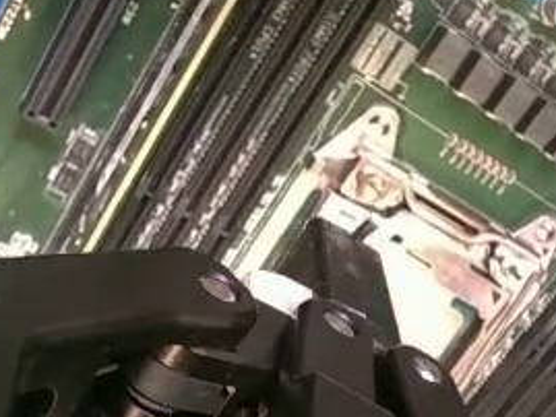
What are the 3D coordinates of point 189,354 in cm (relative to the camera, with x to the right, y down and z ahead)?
(-1.1, 1.8, 10.0)

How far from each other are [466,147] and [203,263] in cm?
10.6

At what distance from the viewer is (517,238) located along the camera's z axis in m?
0.21

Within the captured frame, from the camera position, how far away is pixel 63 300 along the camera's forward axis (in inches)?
3.56

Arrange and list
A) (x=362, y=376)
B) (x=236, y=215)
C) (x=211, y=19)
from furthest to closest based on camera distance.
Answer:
(x=236, y=215), (x=211, y=19), (x=362, y=376)

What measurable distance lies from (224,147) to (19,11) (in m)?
0.05

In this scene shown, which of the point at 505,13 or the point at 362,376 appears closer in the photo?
the point at 362,376

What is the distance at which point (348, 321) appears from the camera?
0.12m

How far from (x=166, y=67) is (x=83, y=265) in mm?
91

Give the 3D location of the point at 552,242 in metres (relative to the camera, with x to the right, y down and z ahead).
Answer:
(0.073, 0.009, 0.214)

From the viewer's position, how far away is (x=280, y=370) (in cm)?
10.8

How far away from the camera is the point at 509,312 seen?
21.9cm

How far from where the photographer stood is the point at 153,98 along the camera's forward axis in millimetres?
184

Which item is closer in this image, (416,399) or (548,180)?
(416,399)

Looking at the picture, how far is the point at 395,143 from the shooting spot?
0.20 meters

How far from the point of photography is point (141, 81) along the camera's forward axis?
184mm

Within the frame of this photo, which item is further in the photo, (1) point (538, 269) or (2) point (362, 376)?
(1) point (538, 269)

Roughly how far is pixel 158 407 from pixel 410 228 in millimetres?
112

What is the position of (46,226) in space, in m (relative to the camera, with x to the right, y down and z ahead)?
(-0.054, 0.004, 0.194)

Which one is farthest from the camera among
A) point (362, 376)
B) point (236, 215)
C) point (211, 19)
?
point (236, 215)

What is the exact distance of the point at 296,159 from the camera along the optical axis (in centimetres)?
19.5

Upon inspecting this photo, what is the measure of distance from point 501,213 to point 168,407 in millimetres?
131
